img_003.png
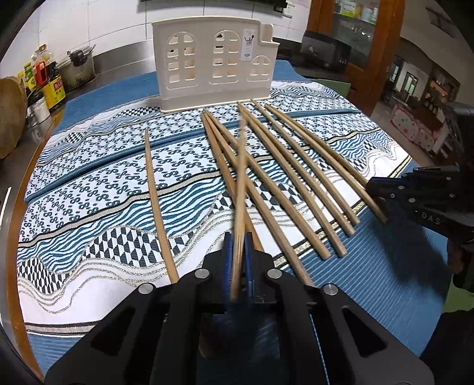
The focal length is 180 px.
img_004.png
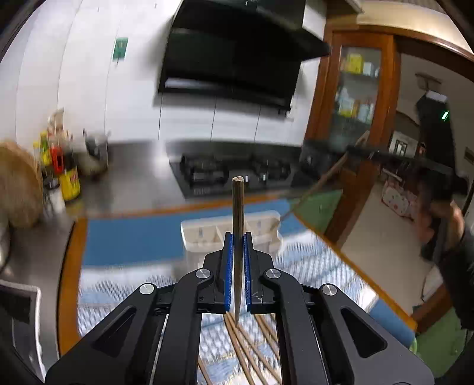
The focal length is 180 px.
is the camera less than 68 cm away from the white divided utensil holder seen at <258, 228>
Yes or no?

Yes

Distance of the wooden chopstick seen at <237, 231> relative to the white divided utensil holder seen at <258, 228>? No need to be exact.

26 cm

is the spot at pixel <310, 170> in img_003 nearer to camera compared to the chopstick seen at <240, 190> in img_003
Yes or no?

No

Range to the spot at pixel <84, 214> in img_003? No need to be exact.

13 cm

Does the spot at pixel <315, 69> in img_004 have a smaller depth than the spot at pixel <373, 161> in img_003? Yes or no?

No

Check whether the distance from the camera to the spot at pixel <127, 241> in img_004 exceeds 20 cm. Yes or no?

Yes

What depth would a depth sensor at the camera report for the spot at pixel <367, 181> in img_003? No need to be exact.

18 cm

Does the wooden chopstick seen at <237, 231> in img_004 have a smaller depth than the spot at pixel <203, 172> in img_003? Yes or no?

Yes

